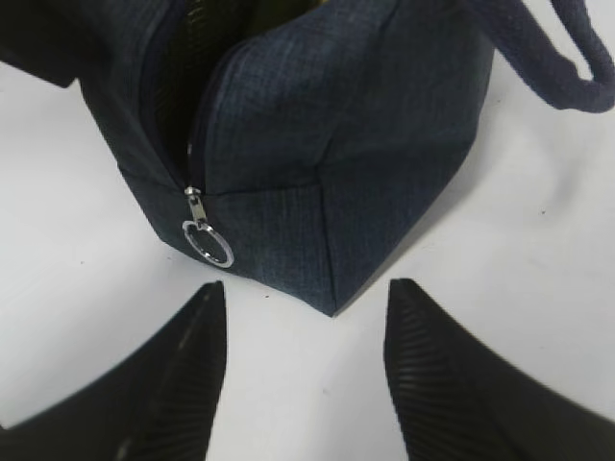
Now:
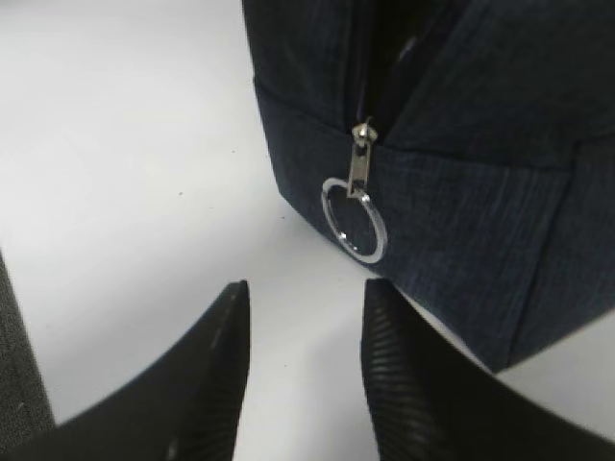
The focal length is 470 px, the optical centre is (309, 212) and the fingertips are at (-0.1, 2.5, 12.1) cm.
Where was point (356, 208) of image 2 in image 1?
[208, 236]
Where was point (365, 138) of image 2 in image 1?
[193, 194]
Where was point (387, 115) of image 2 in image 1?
[200, 178]
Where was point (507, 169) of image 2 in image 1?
[283, 190]
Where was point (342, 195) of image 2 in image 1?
[196, 230]
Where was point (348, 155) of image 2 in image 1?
[188, 205]
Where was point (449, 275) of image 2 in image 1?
[278, 261]
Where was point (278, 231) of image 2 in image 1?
[168, 268]
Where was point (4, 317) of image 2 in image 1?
out of view
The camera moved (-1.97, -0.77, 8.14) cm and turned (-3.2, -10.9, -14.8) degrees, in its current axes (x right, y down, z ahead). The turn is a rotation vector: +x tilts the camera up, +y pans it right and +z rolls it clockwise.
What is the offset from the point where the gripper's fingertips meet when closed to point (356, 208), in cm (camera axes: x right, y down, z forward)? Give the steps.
Match in image 1: (208, 236)
Lens distortion: small
With the camera's turn undone = (208, 236) rotated by (3.2, 10.9, 14.8) degrees = (299, 195)
Disparity in x = 299 - 356 = -57 px
Pixels from centre = 299 - 309 = -10 px
Depth = (focal length * move right - pixels from centre * move ahead) / disparity = (470 * (-1.97) - (-10) * 8.14) / (-57) = (-925.9 - (-81.4)) / (-57) = -844.5 / (-57) = 14.8 cm
Right of the camera = (x - centre x) * depth / focal length = (356 - 309) * 14.8 / 470 = 1.5 cm
Down from the camera = (y - centre y) * depth / focal length = (208 - 212) * 14.8 / 470 = -0.1 cm
From the fingertips = (right, down, depth) - fingertips = (1.5, -0.1, 14.8) - (-0.1, 2.5, 12.1) = (1.6, -2.6, 2.7) cm
Would the fingertips close on that exact spot? no
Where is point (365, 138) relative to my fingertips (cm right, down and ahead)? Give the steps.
Match in image 1: (193, 194)
Lens distortion: small
With the camera's turn undone = (193, 194) rotated by (3.2, 10.9, 14.8) degrees = (295, 152)
Disparity in x = 295 - 365 = -70 px
Pixels from centre = 295 - 309 = -14 px
Depth = (focal length * move right - pixels from centre * move ahead) / disparity = (470 * (-1.97) - (-14) * 8.14) / (-70) = (-925.9 - (-113.96)) / (-70) = -811.94 / (-70) = 11.6 cm
Right of the camera = (x - centre x) * depth / focal length = (365 - 309) * 11.6 / 470 = 1.4 cm
Down from the camera = (y - centre y) * depth / focal length = (138 - 212) * 11.6 / 470 = -1.8 cm
From the fingertips = (right, down, depth) - fingertips = (1.4, -1.8, 11.6) - (-0.1, 2.5, 12.1) = (1.5, -4.3, -0.5) cm
Would the fingertips close on that exact spot? no
